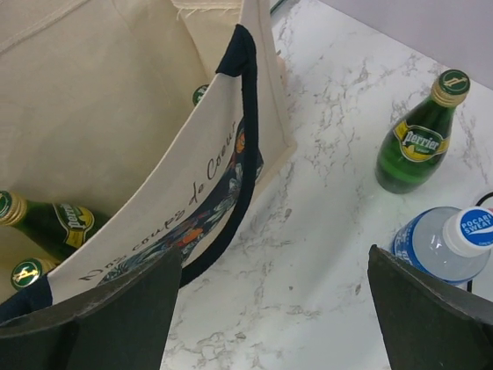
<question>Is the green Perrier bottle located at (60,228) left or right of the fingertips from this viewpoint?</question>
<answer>left</answer>
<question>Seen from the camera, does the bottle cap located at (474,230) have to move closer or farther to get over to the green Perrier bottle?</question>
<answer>farther</answer>
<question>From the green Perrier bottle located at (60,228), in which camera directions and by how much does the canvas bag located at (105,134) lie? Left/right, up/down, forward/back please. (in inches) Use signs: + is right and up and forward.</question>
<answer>[+0.8, +3.9, +1.8]</answer>
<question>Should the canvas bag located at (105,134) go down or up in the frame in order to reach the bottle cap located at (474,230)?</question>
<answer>down</answer>
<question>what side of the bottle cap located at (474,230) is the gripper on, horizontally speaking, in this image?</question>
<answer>left</answer>
